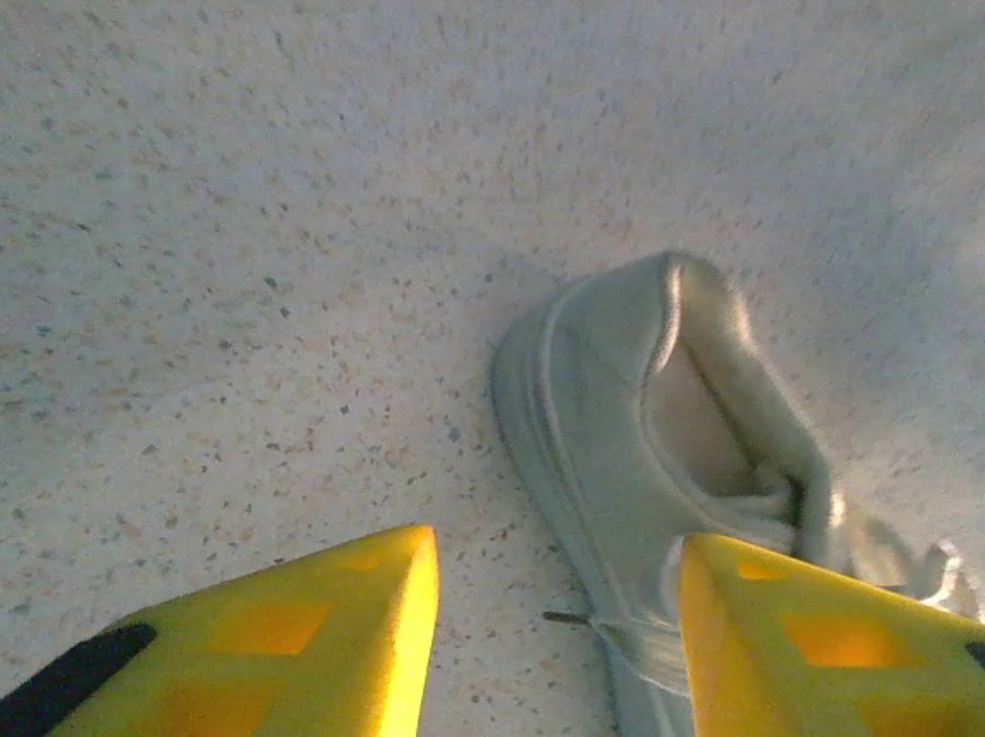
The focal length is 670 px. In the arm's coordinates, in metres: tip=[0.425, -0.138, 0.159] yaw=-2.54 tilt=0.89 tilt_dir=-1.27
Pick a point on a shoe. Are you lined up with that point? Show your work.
Shoe: at (650, 428)
Spot straight below the gripper: (413, 572)
Error right in the image ≈ 0.051 m
Error up in the image ≈ 0.038 m
Image right, in the arm's axes = (cos(yaw), sin(yaw)) = (cos(-2.54), sin(-2.54)) = (-0.824, -0.566)
Image up, in the arm's axes = (-sin(yaw), cos(yaw)) = (0.566, -0.824)
Move = error right × image right + error up × image up = 0.051 × (-0.824, -0.566) + 0.038 × (0.566, -0.824) = (-0.021, -0.060) m
Goal = tip + move = (0.425, -0.138) + (-0.021, -0.060) = (0.404, -0.198) m
Distance to move = √((-0.021)² + (-0.060)²) = 0.064 m
Lined up (within 0.02 m)? 0.064 ≥ 0.02, so no
